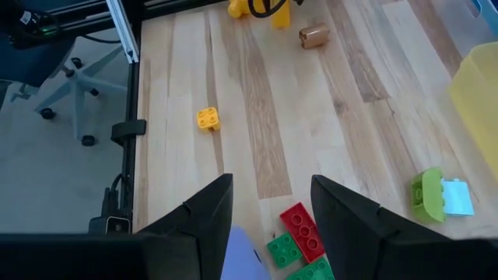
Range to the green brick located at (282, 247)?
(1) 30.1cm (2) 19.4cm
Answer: (1)
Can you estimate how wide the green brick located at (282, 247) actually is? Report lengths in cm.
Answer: 3.0cm.
